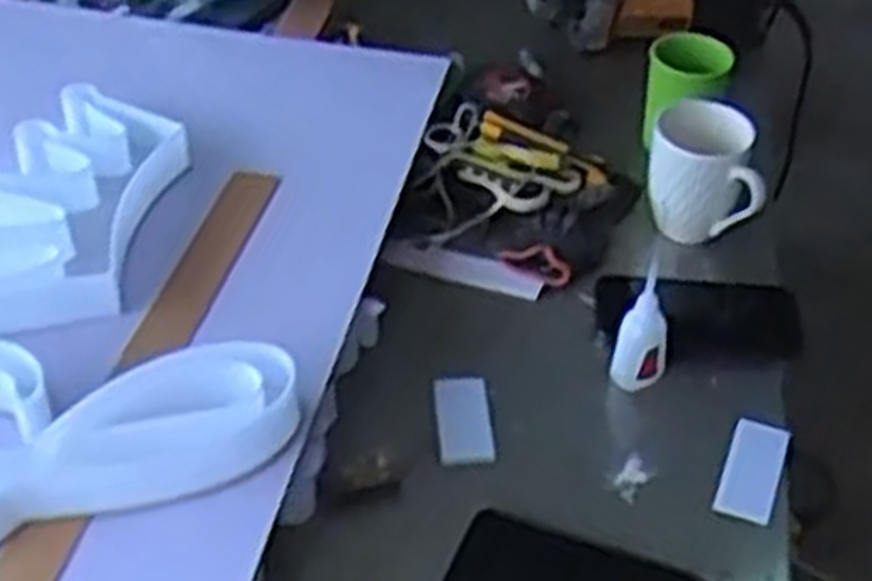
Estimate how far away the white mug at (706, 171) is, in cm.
112.1
